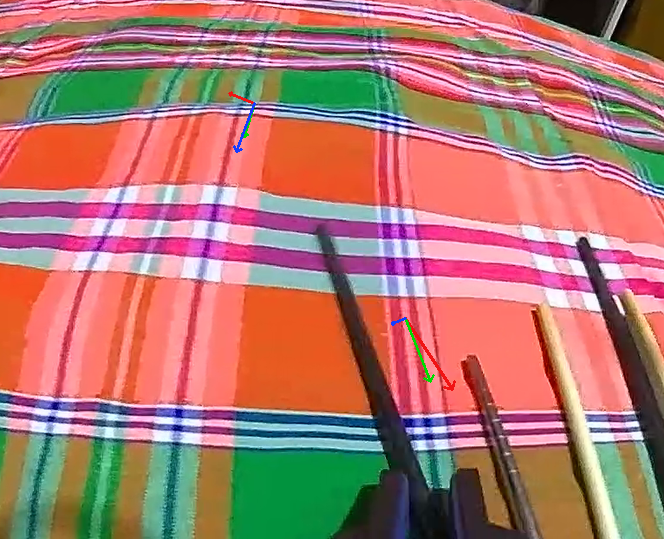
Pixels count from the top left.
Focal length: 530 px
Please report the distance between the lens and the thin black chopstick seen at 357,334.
Around 0.150 metres.
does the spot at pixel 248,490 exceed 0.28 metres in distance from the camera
No.
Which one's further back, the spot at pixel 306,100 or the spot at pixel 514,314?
The spot at pixel 306,100.
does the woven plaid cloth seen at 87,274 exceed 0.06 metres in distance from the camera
Yes.
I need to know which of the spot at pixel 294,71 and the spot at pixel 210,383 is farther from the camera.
The spot at pixel 294,71.
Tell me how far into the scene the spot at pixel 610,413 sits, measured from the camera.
Around 0.140 metres.
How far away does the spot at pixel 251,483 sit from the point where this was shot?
Around 0.117 metres.
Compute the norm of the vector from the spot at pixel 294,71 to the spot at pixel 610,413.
Around 0.205 metres.
